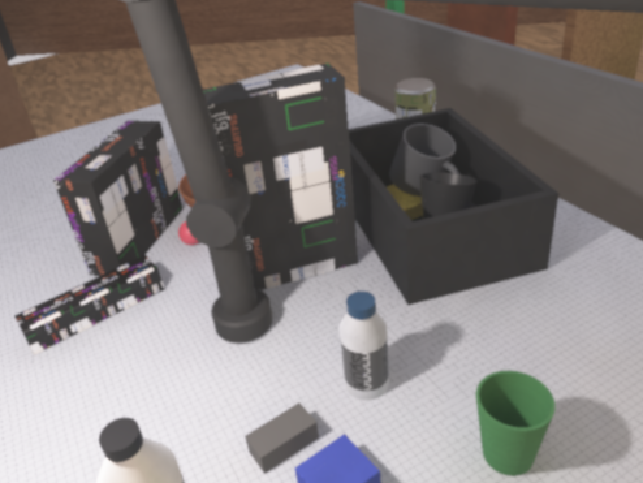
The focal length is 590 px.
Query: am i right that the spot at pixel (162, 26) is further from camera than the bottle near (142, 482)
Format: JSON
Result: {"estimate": true}
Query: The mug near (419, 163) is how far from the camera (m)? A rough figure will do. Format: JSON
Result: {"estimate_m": 0.87}
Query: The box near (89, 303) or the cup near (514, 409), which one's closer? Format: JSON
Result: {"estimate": "cup"}
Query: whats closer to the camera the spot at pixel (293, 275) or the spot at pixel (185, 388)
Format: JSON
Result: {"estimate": "spot at pixel (185, 388)"}
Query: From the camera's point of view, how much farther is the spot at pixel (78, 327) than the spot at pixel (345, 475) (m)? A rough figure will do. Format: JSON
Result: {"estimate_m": 0.23}
